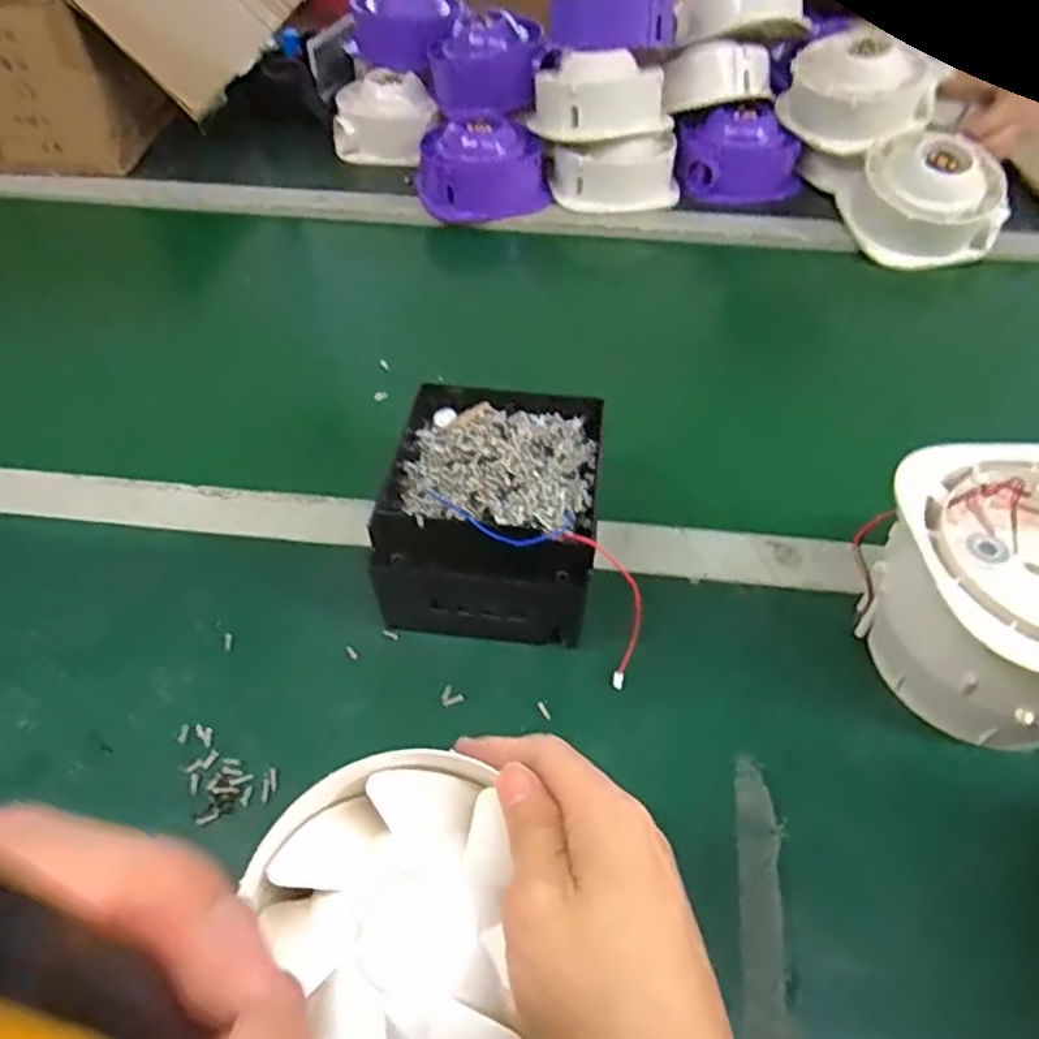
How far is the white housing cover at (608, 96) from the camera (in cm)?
73.9
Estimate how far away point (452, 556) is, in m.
0.406
